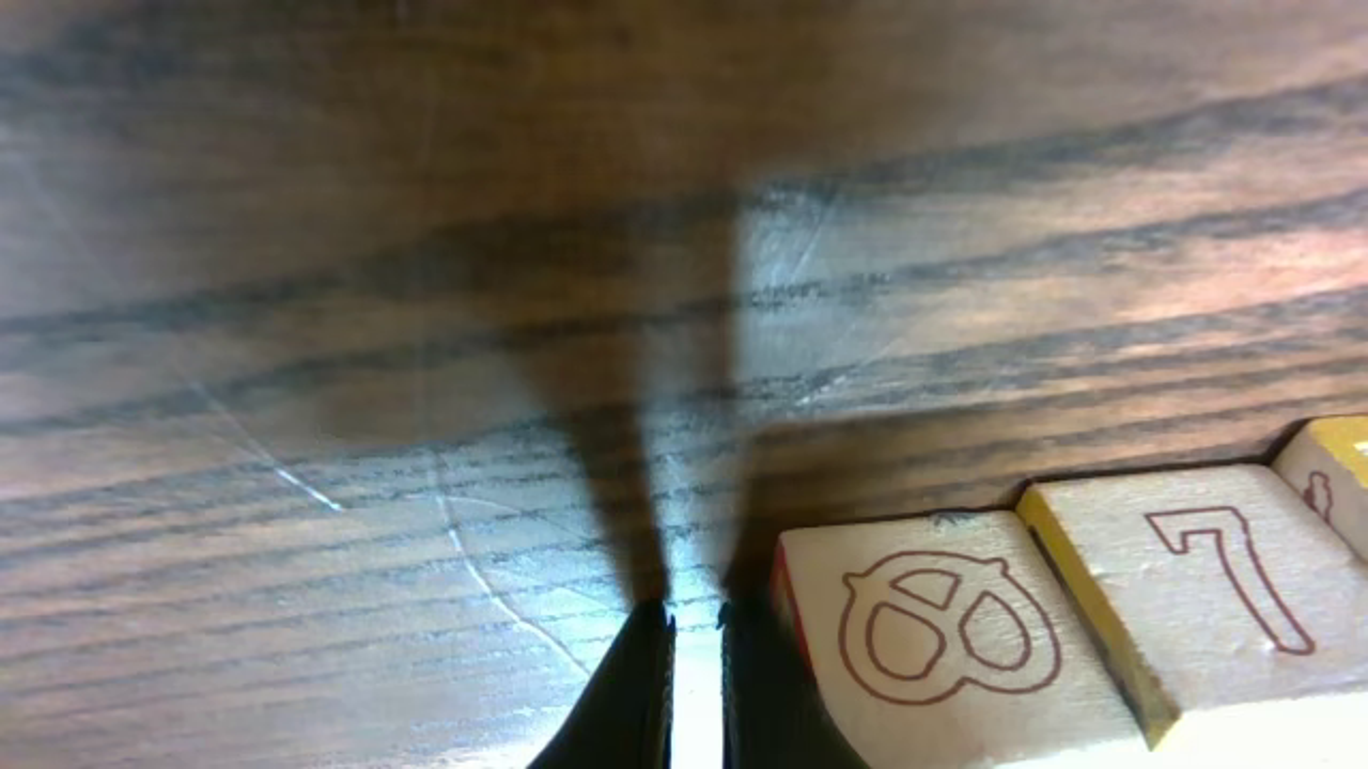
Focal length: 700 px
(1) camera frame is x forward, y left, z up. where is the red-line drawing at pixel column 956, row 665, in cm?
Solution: (7.1, -2.8, -2.9)
